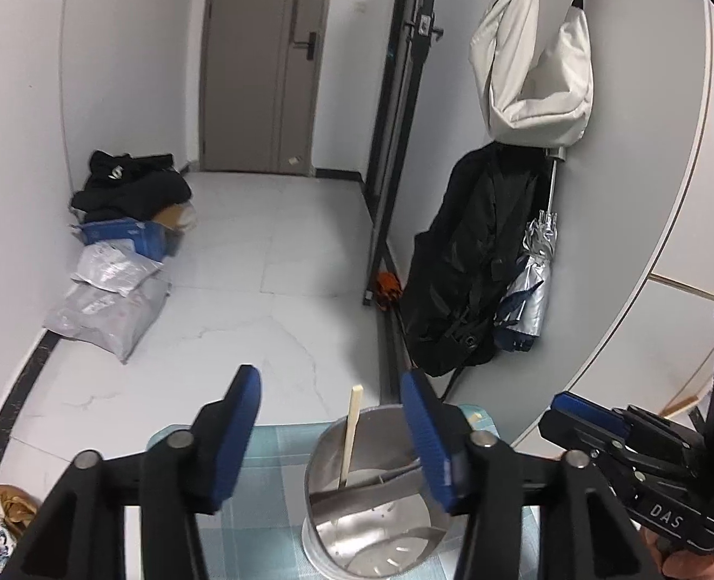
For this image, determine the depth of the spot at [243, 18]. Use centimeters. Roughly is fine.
I'd say 159 cm.
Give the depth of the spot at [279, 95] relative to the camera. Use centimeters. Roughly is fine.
Roughly 200 cm from the viewpoint.
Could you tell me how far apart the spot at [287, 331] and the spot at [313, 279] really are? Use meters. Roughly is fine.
Estimated: 0.32 m.
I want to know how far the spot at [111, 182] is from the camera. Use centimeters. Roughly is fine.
It's roughly 89 cm from the lens.
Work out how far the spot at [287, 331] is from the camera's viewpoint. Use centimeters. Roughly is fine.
Roughly 109 cm.
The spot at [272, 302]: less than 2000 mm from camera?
yes
